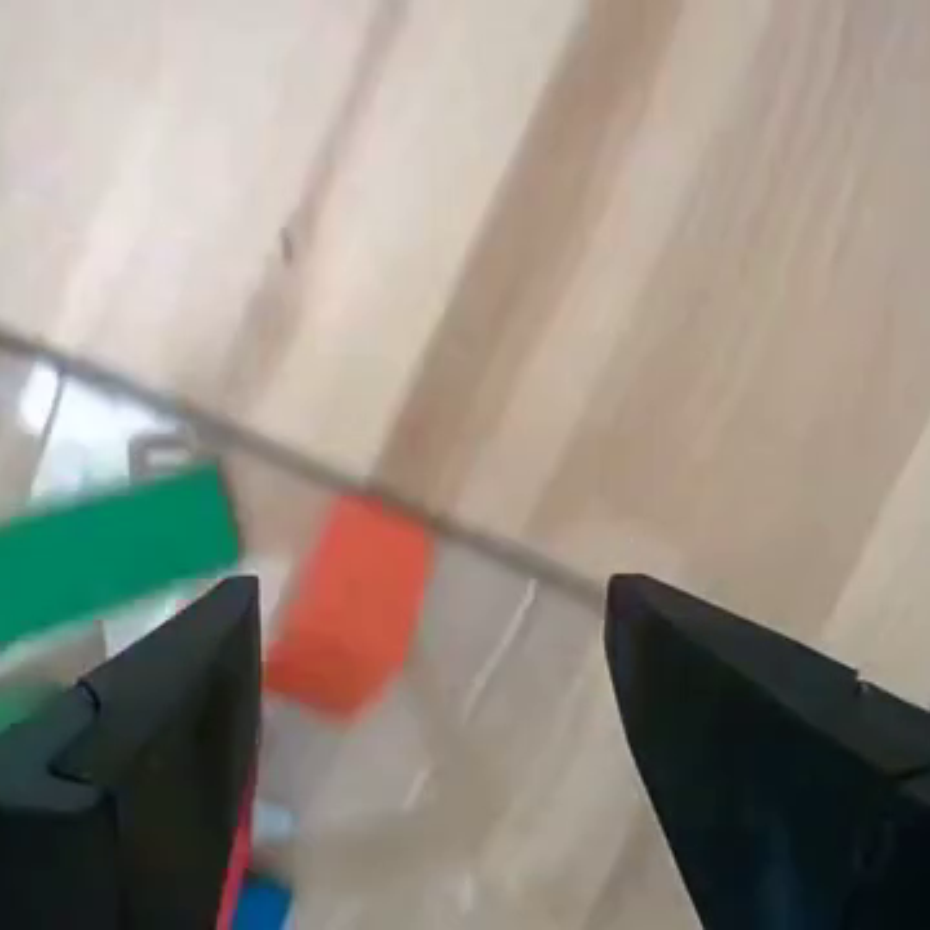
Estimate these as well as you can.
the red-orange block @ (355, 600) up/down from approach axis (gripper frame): 4.5 cm down.
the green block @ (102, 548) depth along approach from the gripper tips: 9.5 cm.
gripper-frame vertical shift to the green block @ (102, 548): 3.4 cm down.
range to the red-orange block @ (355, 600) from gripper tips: 9.9 cm.
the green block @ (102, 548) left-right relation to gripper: Left.
